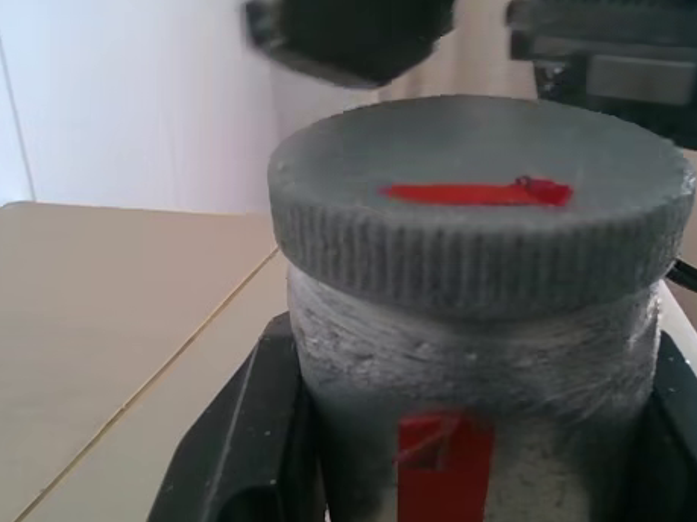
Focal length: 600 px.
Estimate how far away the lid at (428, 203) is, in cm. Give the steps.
Actual span ≈ 4.1 cm
Edges: (271, 193), (685, 220)
Span in pixels = √((685 - 271)² + (220 - 193)²) = 415 px
Depth = focal length × actual span / span in pixels = 600 × 4.1 / 415 = 5.9 cm
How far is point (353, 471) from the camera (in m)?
0.069
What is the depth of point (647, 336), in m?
0.064
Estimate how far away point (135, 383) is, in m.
0.418
